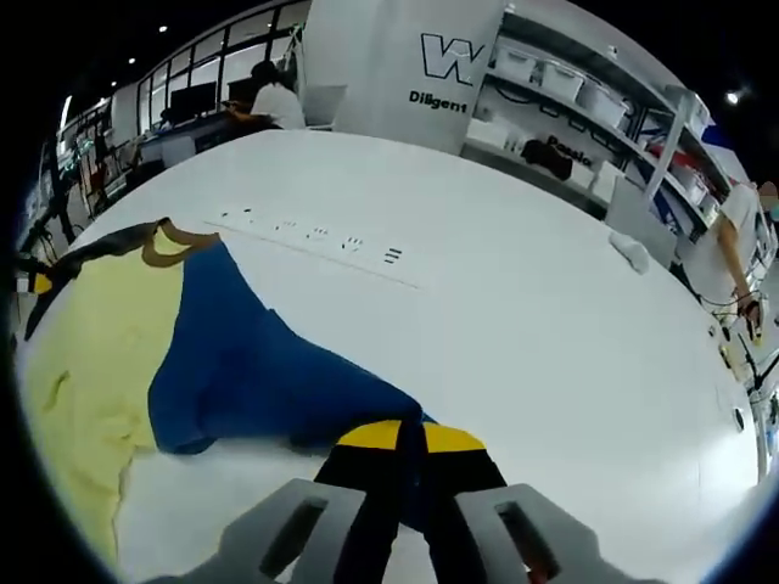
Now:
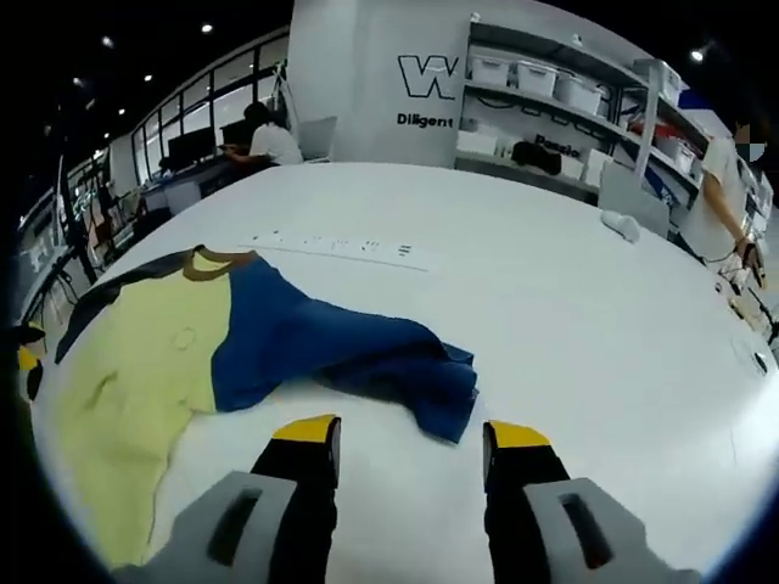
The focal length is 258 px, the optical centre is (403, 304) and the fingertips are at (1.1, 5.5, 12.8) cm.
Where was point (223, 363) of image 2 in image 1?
[163, 388]
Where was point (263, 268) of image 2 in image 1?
[222, 259]
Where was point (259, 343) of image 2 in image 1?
[202, 368]
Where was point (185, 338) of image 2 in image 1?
[131, 341]
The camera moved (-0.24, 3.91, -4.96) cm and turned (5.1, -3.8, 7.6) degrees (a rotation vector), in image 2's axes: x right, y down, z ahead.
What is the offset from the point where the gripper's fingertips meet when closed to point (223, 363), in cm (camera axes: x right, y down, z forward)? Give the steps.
Match in image 1: (163, 388)
Lens distortion: too large to triangulate
Depth ≈ 16.0 cm
Right of the camera ≈ -13.9 cm
Down from the camera ≈ 4.5 cm
From the fingertips = (right, down, depth) − fingertips = (-13.9, 4.5, 16.0) − (1.1, 5.5, 12.8) = (-15.0, -1.0, 3.2) cm
Would the fingertips close on that exact spot? no
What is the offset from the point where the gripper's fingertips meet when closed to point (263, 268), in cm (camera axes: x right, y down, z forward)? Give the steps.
Match in image 1: (222, 259)
Lens distortion: noticeable, but triangulation still works here
Without the rotation = (222, 259) rotated by (-5.1, 3.8, -7.6) degrees = (245, 306)
Parallax in y = 306 − 268 = 38 px
Pixels from centre = 306 − 304 = 2 px
Depth = (focal length × move down − pixels from centre × move ahead) ÷ parallax = (258 × 3.91 − 2 × (-4.96)) ÷ 38 = (1008.78 − (-9.92)) ÷ 38 = 1018.7 ÷ 38 = 26.8 cm
Right of the camera ≈ -16.4 cm
Down from the camera ≈ -4.3 cm
From the fingertips = (right, down, depth) − fingertips = (-16.4, -4.3, 26.8) − (1.1, 5.5, 12.8) = (-17.5, -9.8, 14.0) cm
Would the fingertips close on that exact spot? no
